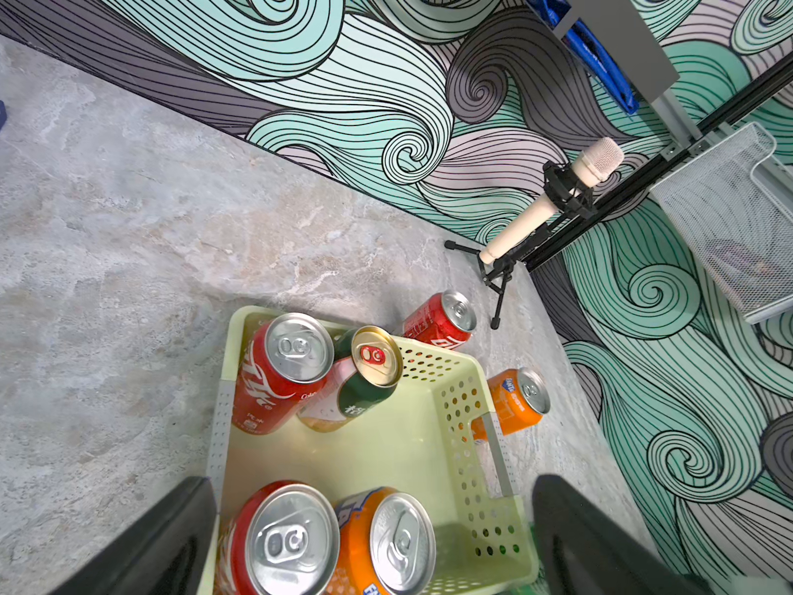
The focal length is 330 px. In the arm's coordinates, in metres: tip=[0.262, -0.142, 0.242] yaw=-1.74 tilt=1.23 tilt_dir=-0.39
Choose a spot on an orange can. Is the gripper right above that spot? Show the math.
Orange can: at (518, 387)
Where the gripper would land: (251, 542)
Offset right in the picture ~ 0.269 m
Offset up in the picture ~ 0.153 m
Picture right, in the arm's axes = (cos(yaw), sin(yaw)) = (cos(-1.74), sin(-1.74)) = (-0.168, -0.986)
Picture up, in the arm's axes = (-sin(yaw), cos(yaw)) = (0.986, -0.168)
Move = offset right * picture right + offset up * picture up = 0.269 * (-0.168, -0.986) + 0.153 * (0.986, -0.168) = (0.106, -0.291) m
New position = tip + move = (0.262, -0.142) + (0.106, -0.291) = (0.368, -0.433) m
Length of the move = sqrt(0.106**2 + (-0.291)**2) = 0.310 m
Lined up (within 0.02 m)? 0.310 >= 0.02, so no
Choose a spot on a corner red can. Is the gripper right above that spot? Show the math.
Corner red can: at (442, 323)
Where the gripper would land: (251, 542)
Offset right in the picture ~ 0.171 m
Offset up in the picture ~ 0.204 m
Picture right, in the arm's axes = (cos(yaw), sin(yaw)) = (cos(-1.74), sin(-1.74)) = (-0.168, -0.986)
Picture up, in the arm's axes = (-sin(yaw), cos(yaw)) = (0.986, -0.168)
Move = offset right * picture right + offset up * picture up = 0.171 * (-0.168, -0.986) + 0.204 * (0.986, -0.168) = (0.172, -0.203) m
New position = tip + move = (0.262, -0.142) + (0.172, -0.203) = (0.434, -0.345) m
Length of the move = sqrt(0.172**2 + (-0.203)**2) = 0.266 m
Lined up (within 0.02 m)? 0.266 >= 0.02, so no
